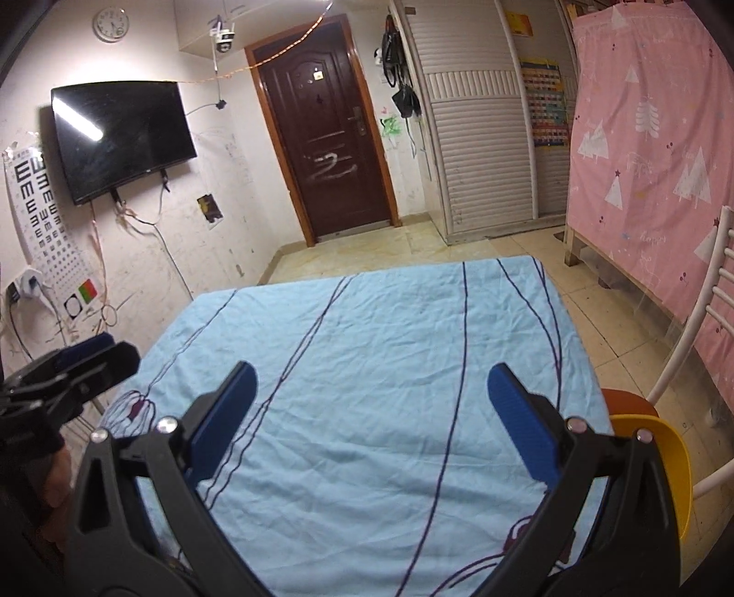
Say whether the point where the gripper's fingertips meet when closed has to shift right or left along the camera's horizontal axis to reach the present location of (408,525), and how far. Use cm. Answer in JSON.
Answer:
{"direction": "right", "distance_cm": 2.1}

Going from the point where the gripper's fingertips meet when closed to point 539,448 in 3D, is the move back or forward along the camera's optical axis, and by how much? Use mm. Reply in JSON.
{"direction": "back", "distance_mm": 64}

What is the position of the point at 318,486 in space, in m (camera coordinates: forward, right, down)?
(0.160, -0.037, 0.138)

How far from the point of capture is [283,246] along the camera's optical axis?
2636 mm

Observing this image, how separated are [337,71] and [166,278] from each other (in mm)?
2040

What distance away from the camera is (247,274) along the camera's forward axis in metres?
1.971

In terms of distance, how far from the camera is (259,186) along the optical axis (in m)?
2.309

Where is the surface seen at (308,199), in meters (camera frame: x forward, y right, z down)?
(2.445, -0.574, -0.825)

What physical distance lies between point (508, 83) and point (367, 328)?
6.543 ft

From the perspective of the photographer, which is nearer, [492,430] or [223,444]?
[223,444]

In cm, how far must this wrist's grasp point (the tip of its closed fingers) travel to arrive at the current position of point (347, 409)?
10.8

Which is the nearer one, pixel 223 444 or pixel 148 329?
pixel 223 444

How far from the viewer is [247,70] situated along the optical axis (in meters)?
1.713

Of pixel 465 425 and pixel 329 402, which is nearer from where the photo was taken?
pixel 465 425

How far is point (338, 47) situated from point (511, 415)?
104.56 inches

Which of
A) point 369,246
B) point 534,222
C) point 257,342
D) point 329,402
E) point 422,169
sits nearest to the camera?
point 329,402

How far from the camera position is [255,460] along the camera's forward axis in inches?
7.22

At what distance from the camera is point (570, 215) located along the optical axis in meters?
1.279

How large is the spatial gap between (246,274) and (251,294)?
1.687 metres

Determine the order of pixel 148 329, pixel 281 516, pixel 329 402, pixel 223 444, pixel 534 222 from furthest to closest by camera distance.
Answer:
pixel 534 222, pixel 148 329, pixel 329 402, pixel 281 516, pixel 223 444

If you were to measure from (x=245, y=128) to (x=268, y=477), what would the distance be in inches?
103.08

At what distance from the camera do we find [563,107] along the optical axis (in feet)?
4.662

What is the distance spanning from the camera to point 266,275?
2251mm

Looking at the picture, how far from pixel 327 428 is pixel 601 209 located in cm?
151.6

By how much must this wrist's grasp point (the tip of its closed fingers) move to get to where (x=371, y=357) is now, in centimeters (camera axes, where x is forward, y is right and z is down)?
(13.2, -0.1, 2.8)

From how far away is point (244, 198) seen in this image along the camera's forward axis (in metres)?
2.087

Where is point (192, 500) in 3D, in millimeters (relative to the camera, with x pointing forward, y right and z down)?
(39, -39, 46)
